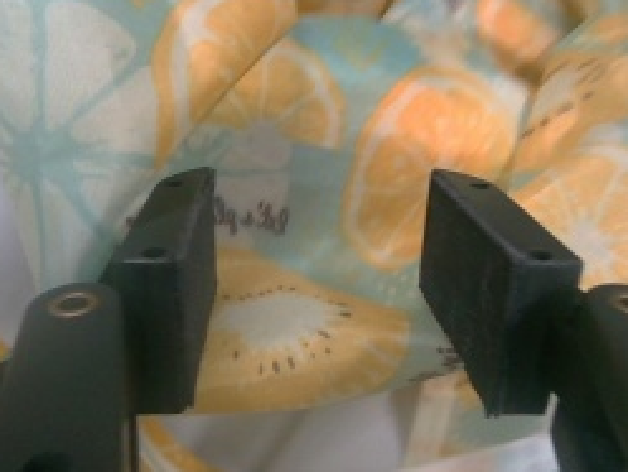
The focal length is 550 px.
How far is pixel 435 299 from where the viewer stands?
105mm

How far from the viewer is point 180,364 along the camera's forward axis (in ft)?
0.26

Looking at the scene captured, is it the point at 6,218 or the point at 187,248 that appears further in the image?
the point at 6,218

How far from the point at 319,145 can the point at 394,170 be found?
0.02 m

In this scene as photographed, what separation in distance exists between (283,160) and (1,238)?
0.07 m

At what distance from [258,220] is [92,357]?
0.07 metres

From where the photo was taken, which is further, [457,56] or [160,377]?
[457,56]

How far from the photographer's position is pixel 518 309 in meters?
0.08

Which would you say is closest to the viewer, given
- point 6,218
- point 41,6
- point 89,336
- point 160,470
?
point 89,336

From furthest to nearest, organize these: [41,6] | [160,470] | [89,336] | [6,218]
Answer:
1. [6,218]
2. [160,470]
3. [41,6]
4. [89,336]

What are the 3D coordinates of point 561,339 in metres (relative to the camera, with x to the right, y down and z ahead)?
(0.034, 0.014, 0.078)

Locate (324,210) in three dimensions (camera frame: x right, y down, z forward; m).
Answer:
(0.002, -0.006, 0.132)

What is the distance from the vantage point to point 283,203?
13.1 cm

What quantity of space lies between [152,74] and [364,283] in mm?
64

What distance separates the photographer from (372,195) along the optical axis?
0.13m

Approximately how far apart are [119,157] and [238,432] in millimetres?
67

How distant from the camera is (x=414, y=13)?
5.87 inches

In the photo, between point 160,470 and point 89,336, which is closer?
point 89,336

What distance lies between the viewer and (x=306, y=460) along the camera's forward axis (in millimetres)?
123

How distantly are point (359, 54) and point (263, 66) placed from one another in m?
0.02

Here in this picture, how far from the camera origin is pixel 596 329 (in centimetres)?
7.0

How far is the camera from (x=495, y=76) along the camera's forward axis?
0.471 ft

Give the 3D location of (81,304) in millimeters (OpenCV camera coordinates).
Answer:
(-31, 9, 71)
